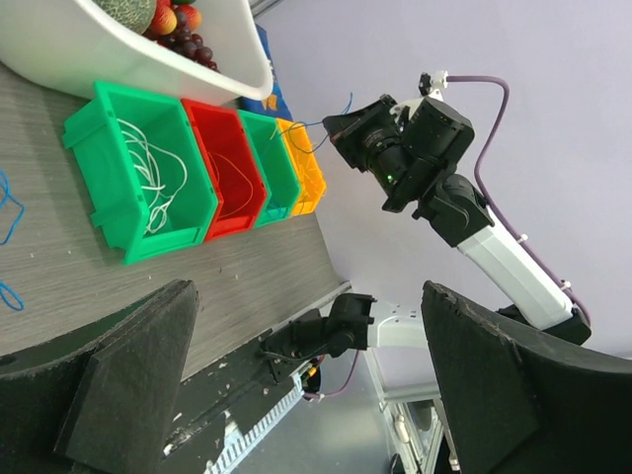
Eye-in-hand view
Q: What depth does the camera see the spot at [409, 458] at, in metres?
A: I'd say 0.94 m.
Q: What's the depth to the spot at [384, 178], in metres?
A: 0.47 m or so.
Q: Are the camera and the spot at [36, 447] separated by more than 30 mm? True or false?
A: true
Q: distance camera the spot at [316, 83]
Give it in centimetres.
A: The depth is 93 cm.
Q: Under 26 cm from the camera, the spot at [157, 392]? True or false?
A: true
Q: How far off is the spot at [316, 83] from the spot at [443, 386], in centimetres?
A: roughly 91 cm
